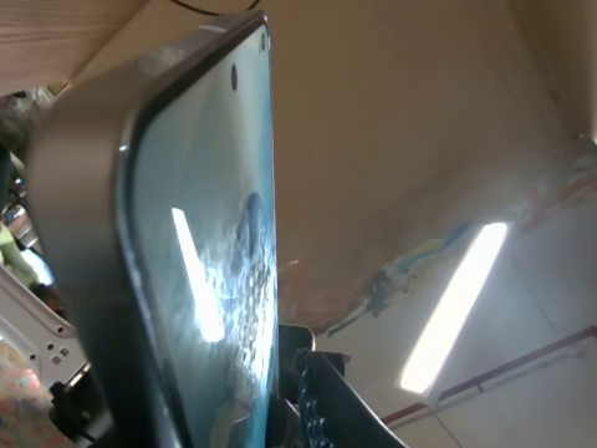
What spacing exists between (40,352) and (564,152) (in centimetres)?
101.4

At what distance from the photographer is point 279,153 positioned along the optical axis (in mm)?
863

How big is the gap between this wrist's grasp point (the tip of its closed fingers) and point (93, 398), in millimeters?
369

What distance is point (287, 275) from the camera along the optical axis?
981 millimetres

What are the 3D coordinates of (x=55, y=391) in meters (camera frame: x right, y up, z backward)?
(-0.235, -0.162, -0.366)

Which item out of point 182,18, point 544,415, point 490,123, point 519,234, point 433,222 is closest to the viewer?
point 182,18

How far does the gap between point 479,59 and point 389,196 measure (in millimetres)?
313

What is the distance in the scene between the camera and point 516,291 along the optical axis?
9.065ft

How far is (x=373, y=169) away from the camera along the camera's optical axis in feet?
2.896

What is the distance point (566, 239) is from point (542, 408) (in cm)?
104.5

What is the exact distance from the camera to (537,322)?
2.636m

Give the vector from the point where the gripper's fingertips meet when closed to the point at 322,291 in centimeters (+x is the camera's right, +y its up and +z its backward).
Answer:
(6.7, -13.2, -90.6)

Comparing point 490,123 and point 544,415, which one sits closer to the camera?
point 490,123

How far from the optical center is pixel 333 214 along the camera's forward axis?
3.018ft

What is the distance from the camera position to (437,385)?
285.4 centimetres

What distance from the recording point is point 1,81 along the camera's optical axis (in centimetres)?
58.2

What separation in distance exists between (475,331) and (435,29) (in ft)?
8.088

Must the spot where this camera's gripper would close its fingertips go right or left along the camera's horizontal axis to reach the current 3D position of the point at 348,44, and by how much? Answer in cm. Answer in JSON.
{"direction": "right", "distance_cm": 10.5}

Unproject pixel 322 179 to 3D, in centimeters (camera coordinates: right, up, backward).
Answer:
(5.0, 9.6, -88.6)

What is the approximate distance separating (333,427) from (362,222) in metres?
0.876

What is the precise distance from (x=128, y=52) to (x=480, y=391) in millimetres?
2783

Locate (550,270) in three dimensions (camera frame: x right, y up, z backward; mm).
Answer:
(1581, -296, -2693)

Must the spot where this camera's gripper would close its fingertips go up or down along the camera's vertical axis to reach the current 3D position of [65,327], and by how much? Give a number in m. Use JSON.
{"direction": "down", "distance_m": 0.073}

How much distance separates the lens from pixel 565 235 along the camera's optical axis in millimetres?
2705

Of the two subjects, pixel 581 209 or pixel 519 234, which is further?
pixel 519 234

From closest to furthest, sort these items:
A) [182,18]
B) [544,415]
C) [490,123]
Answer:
[182,18], [490,123], [544,415]

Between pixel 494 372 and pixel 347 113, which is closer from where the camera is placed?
pixel 347 113
